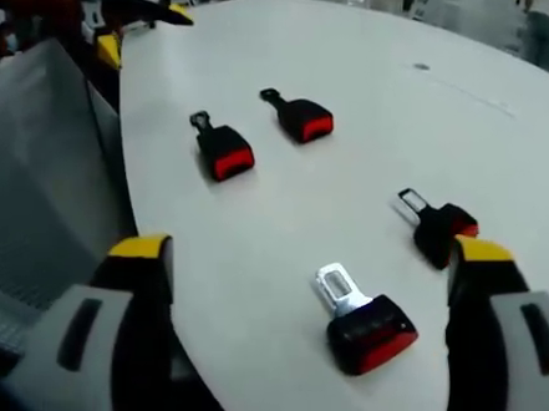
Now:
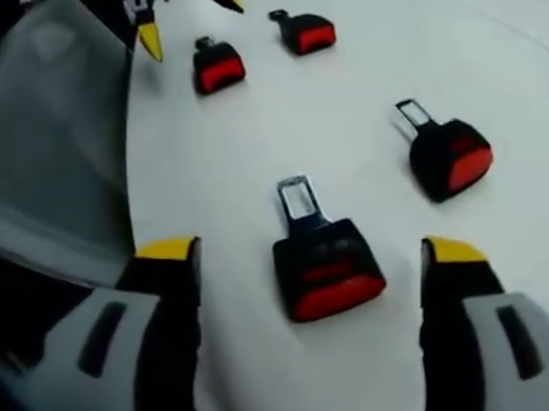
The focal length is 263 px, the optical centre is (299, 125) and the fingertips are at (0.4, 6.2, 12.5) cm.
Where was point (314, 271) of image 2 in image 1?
[368, 336]
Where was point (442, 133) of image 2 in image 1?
[441, 217]
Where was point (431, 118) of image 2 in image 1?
[427, 204]
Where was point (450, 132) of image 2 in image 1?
[446, 216]
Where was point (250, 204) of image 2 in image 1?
[291, 293]
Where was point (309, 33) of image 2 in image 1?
[311, 123]
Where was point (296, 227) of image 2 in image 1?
[341, 307]
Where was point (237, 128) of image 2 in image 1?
[257, 220]
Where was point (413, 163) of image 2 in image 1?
[419, 243]
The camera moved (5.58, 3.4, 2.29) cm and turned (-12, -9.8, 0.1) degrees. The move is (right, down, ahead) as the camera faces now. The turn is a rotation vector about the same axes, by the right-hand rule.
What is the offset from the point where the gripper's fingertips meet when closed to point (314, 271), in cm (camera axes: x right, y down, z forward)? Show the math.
Match in image 1: (368, 336)
Lens distortion: too large to triangulate
Estimated depth ≈ 10.5 cm
Right of the camera ≈ 0.7 cm
Down from the camera ≈ 6.5 cm
Offset = (right, down, depth) - fingertips = (0.7, 6.5, 10.5) - (0.4, 6.2, 12.5) = (0.3, 0.3, -2.0) cm
Is that point where the fingertips would close? yes
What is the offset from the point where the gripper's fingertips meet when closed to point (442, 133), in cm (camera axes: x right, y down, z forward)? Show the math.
Match in image 1: (441, 217)
Lens distortion: too large to triangulate
Estimated depth ≈ 15.3 cm
Right of the camera ≈ 9.3 cm
Down from the camera ≈ 0.5 cm
Offset = (right, down, depth) - fingertips = (9.3, 0.5, 15.3) - (0.4, 6.2, 12.5) = (8.9, -5.7, 2.8) cm
Is that point where the fingertips would close? no
